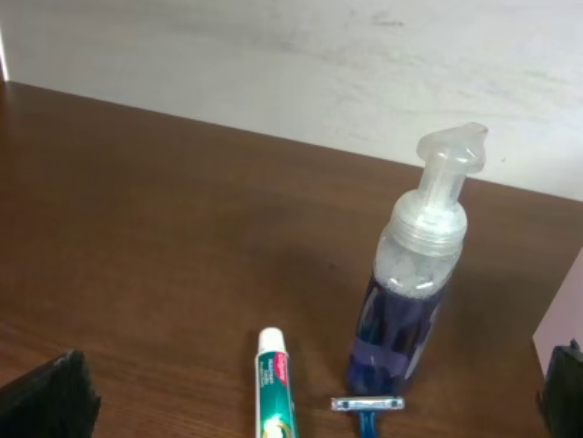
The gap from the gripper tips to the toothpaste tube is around 183 mm.
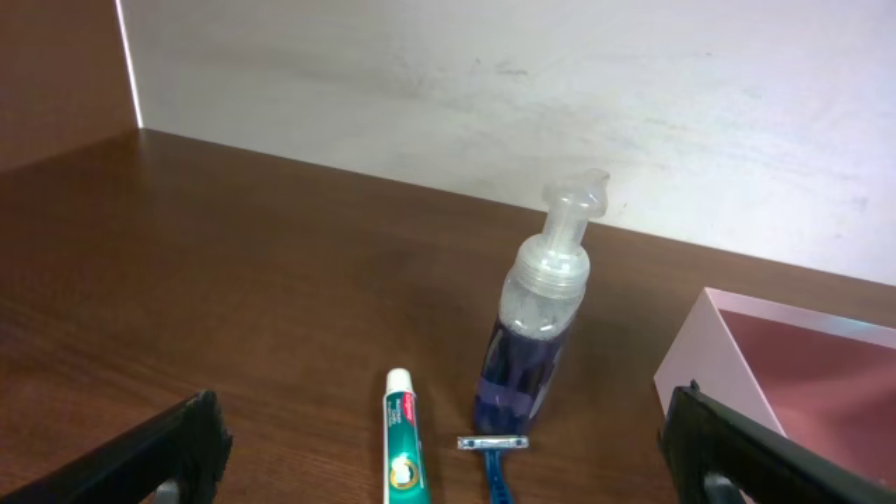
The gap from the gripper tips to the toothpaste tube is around 177 mm.
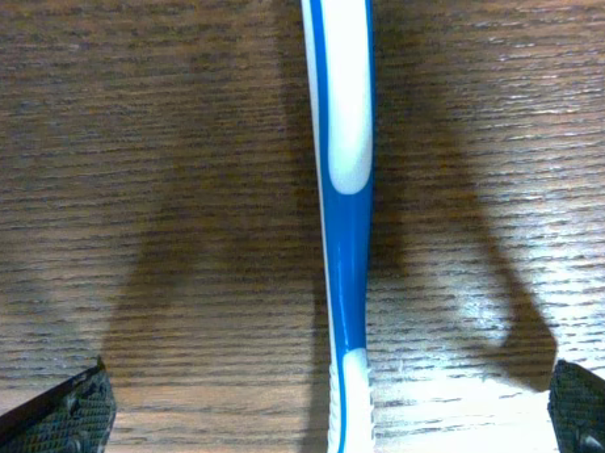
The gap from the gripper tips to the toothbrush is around 74 mm.
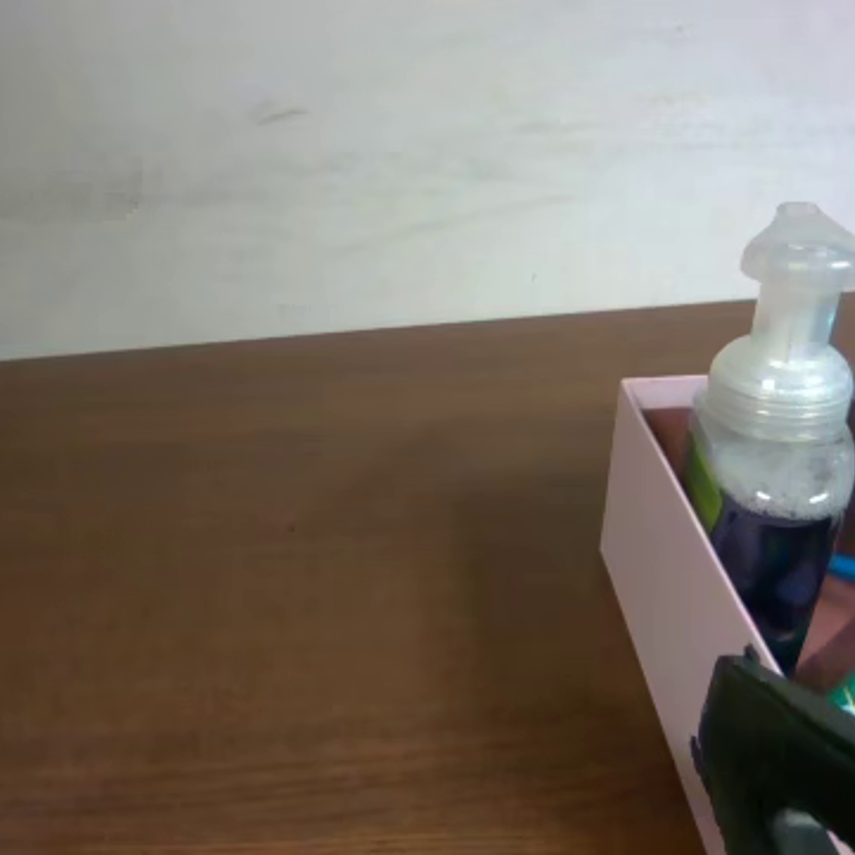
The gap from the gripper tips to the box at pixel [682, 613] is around 206 mm.
